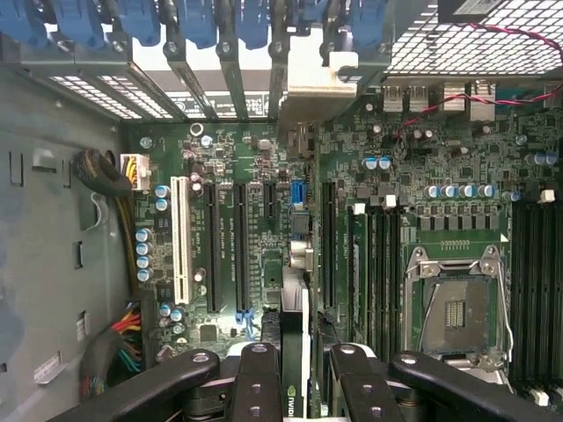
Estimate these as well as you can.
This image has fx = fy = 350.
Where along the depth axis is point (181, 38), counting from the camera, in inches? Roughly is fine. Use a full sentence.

The depth of point (181, 38) is 5 in.

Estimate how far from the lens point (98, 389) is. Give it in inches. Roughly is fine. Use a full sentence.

The estimated depth of point (98, 389) from the camera is 7 in.

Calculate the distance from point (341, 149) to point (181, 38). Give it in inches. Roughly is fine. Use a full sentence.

distance from point (341, 149) to point (181, 38) is roughly 6 in

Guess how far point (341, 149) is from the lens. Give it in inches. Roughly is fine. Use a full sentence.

The camera is separated from point (341, 149) by 10 in.

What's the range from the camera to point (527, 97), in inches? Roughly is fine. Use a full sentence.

From where the picture was taken, point (527, 97) is about 10 in away.

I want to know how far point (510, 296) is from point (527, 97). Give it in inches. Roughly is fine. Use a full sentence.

A string stretched from point (510, 296) to point (527, 97) would measure 6 in.

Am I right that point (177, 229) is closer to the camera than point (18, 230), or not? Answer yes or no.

No.

